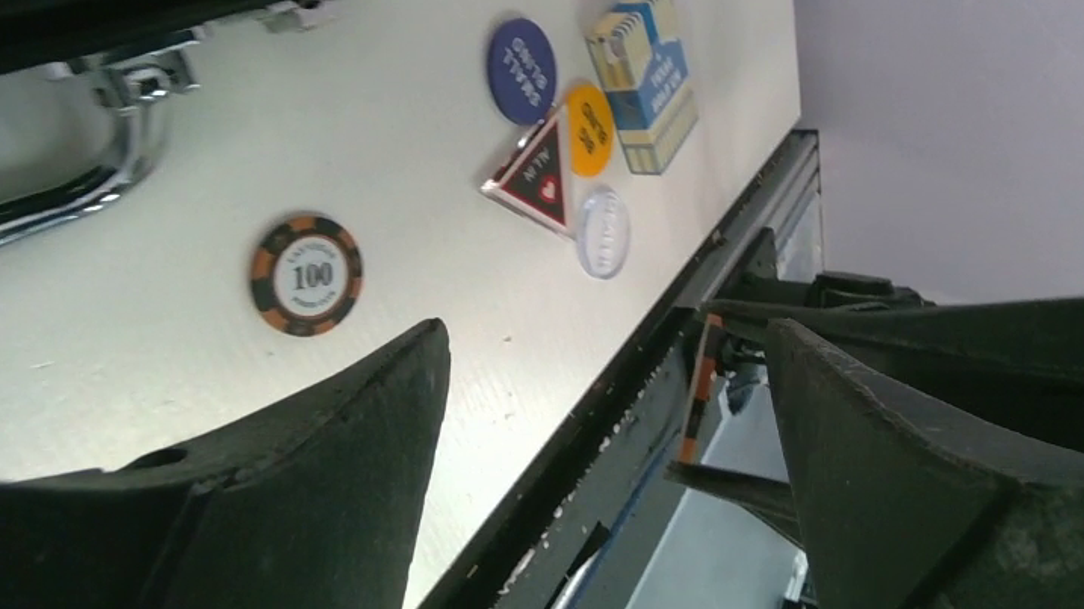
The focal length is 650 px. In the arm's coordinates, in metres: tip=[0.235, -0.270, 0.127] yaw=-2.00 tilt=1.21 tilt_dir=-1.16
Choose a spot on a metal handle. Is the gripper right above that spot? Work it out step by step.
Metal handle: pixel (145, 76)
Going straight down, the gripper lands at: (289, 290)
Error right in the picture ~ -0.052 m
Error up in the picture ~ 0.059 m
Picture right, in the arm's axes = (cos(yaw), sin(yaw)) = (cos(-2.00), sin(-2.00)) = (-0.416, -0.909)
Picture up, in the arm's axes = (-sin(yaw), cos(yaw)) = (0.909, -0.416)
Move = error right * picture right + error up * picture up = -0.052 * (-0.416, -0.909) + 0.059 * (0.909, -0.416) = (0.075, 0.023) m
Goal = tip + move = (0.235, -0.270) + (0.075, 0.023) = (0.310, -0.247) m
Distance to move = sqrt(0.075**2 + 0.023**2) = 0.078 m
Lined up (within 0.02 m)? 0.078 >= 0.02, so no
